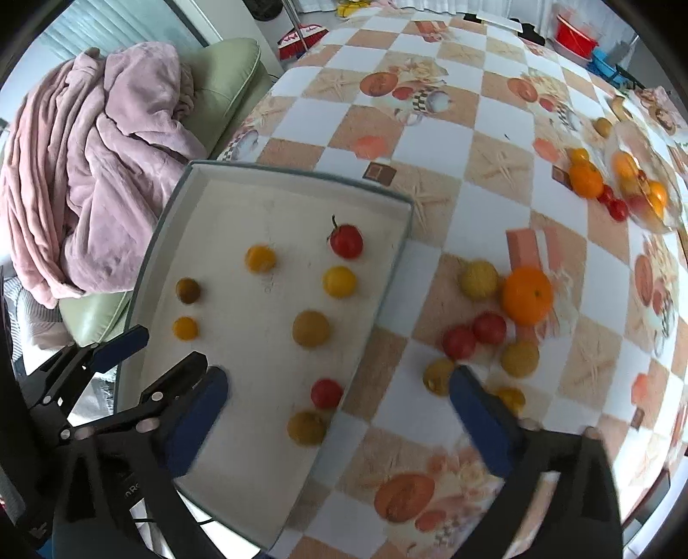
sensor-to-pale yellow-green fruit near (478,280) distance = 15 cm
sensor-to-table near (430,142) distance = 19 cm
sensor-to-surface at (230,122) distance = 57 cm
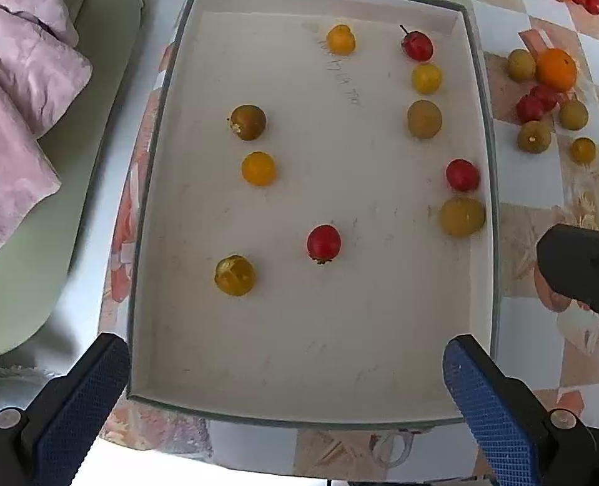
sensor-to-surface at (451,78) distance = 26 cm
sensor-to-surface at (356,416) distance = 21 cm
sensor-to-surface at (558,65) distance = 24 cm
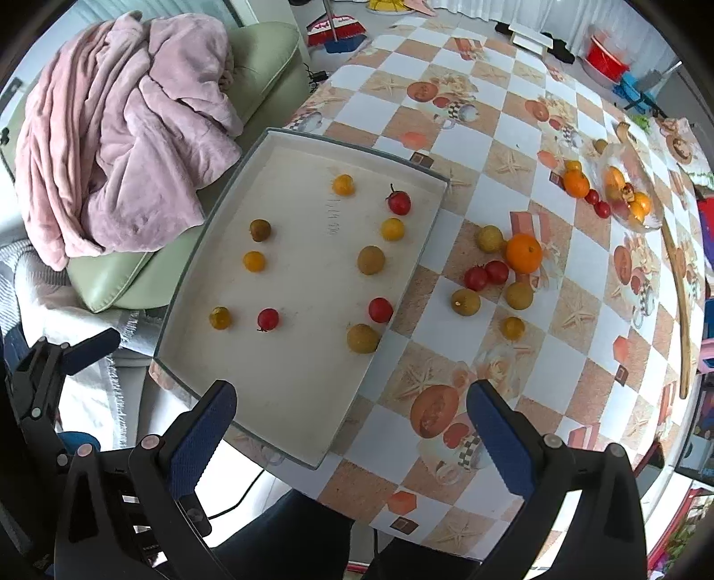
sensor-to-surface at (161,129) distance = 35 cm
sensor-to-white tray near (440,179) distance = 23 cm
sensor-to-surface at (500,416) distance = 8 cm
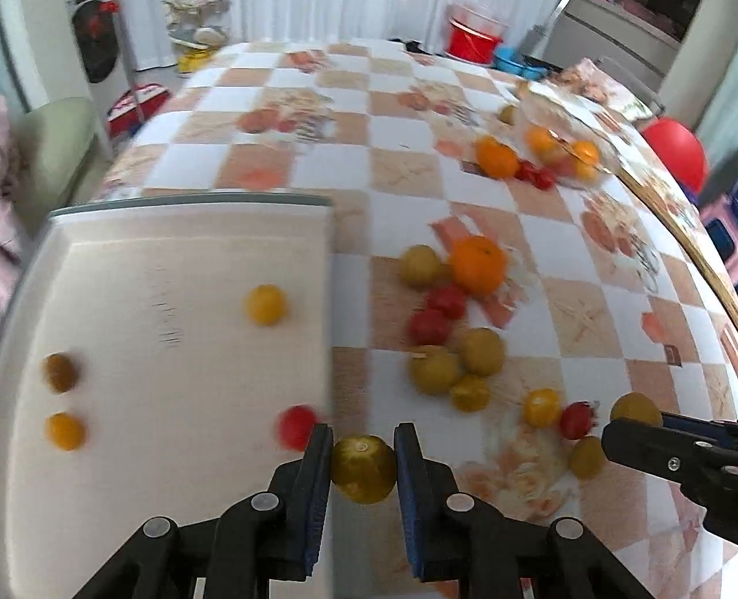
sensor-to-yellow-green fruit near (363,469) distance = 10 cm
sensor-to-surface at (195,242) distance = 22 cm
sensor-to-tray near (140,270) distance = 20 cm
